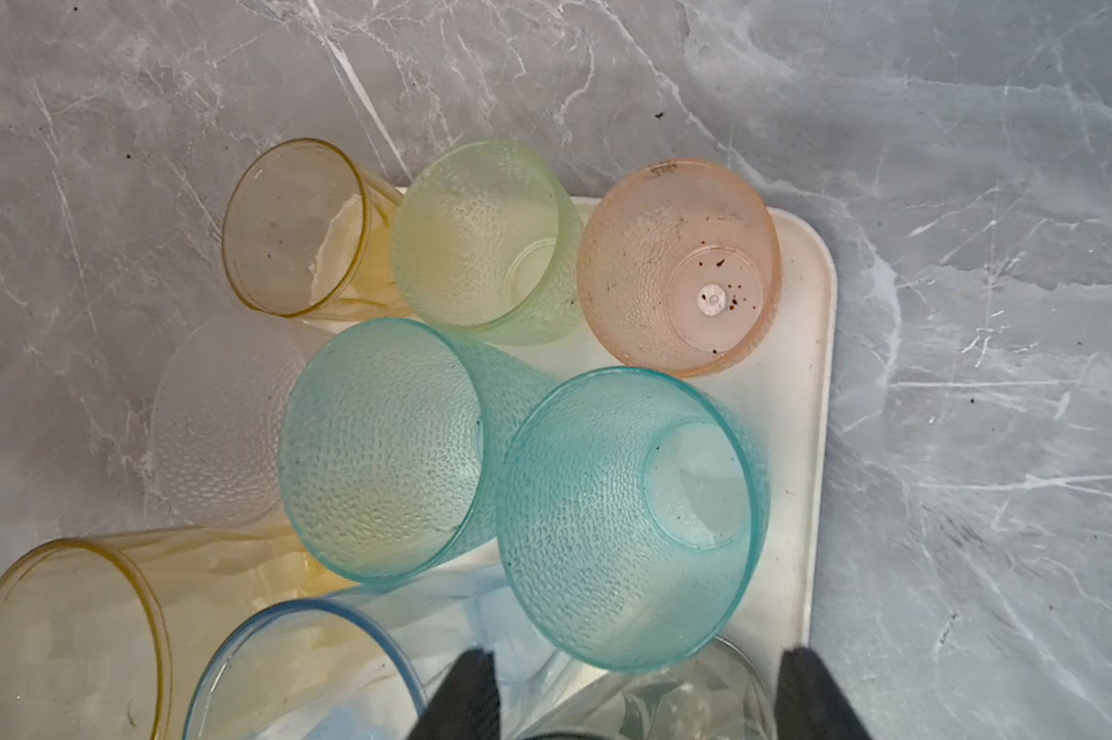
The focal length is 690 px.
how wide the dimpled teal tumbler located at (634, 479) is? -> roughly 0.077 meters
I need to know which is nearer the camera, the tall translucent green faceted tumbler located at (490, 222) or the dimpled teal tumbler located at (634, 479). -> the dimpled teal tumbler
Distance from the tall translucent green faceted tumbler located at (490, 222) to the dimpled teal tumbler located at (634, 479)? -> roughly 0.114 meters
